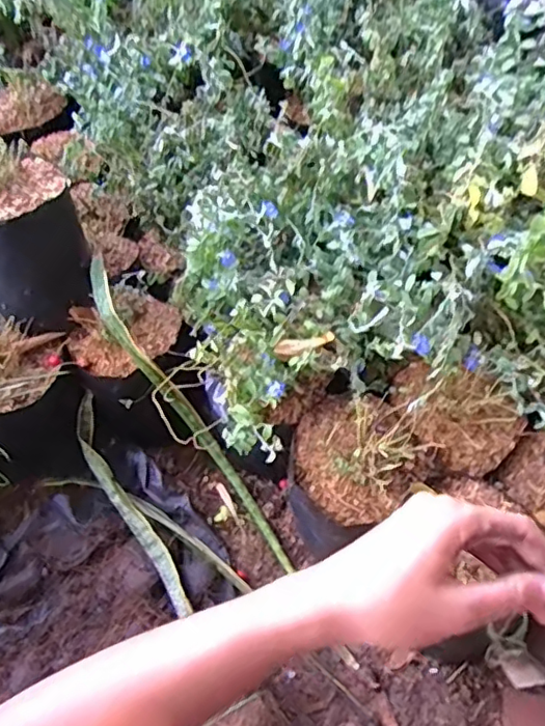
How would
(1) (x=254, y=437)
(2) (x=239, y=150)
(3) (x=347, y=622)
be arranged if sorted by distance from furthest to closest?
(2) (x=239, y=150) → (1) (x=254, y=437) → (3) (x=347, y=622)

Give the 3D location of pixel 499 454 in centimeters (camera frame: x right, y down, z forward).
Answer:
(24.2, 9.8, 67.3)

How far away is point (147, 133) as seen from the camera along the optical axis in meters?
0.93

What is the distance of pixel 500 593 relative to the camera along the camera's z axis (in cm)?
30.3

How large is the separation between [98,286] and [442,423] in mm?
423

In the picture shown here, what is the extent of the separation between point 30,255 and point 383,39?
579 millimetres

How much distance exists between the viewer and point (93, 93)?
891 mm

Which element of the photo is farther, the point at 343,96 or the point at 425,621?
the point at 343,96

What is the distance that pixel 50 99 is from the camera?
3.470ft

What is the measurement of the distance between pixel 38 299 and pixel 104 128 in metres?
0.32

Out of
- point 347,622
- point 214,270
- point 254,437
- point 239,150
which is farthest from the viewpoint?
point 239,150

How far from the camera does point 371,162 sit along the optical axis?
72.6 cm

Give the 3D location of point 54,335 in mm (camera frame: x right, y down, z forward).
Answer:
(-274, -35, 777)

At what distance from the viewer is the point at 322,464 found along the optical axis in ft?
2.20

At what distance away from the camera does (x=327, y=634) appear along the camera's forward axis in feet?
0.96

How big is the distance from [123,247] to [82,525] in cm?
39.0

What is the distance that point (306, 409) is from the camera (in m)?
0.71

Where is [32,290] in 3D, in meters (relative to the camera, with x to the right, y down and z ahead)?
(-0.284, -0.085, 0.730)

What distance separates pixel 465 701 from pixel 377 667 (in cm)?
9.6

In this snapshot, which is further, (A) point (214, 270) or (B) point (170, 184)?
(B) point (170, 184)

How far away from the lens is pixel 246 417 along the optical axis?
2.102 feet

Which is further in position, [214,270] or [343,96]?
[343,96]

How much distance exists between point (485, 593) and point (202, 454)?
1.864 ft
